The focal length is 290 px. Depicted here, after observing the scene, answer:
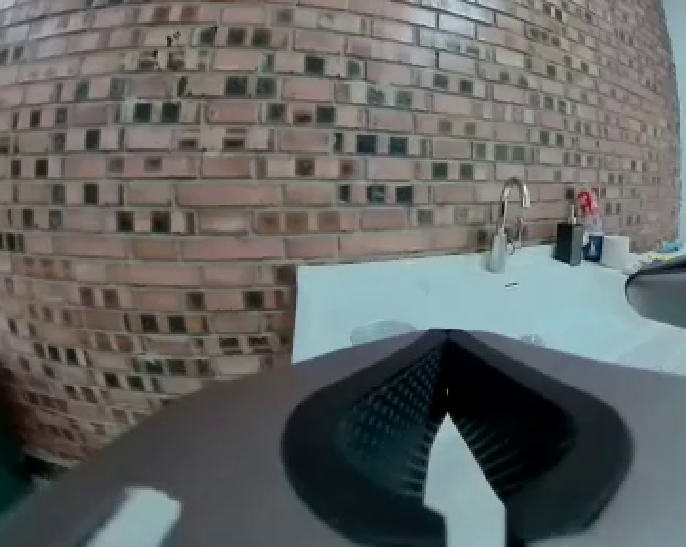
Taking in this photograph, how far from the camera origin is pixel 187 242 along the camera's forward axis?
67.7 centimetres

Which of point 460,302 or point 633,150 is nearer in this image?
point 460,302

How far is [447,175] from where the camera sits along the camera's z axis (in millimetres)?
678

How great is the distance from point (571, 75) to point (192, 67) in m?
1.151

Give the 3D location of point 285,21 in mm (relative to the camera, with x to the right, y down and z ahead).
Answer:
(-182, -565, 535)

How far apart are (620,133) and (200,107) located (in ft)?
4.695

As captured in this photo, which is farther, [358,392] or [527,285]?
[527,285]

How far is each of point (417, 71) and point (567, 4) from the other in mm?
747

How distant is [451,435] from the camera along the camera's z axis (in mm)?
272

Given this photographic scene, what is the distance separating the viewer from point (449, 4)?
20.66 inches

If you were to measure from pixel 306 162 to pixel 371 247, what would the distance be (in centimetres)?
25.6

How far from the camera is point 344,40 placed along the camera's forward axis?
0.556 m

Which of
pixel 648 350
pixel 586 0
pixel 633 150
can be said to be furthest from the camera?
pixel 633 150

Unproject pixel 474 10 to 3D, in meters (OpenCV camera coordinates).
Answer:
(0.325, -0.745, 0.530)

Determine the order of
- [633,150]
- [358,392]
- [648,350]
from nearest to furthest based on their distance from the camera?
[358,392], [648,350], [633,150]

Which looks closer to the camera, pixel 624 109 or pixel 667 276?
pixel 667 276

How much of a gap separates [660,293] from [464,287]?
571mm

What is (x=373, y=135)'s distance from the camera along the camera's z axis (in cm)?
63.4

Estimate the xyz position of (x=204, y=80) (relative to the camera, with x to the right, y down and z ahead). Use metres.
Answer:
(-0.347, -0.402, 0.569)

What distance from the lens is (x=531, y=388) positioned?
0.062 m

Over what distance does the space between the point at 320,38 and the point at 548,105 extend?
2.381ft

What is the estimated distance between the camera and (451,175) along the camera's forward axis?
2.226 ft

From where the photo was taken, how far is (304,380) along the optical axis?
84mm
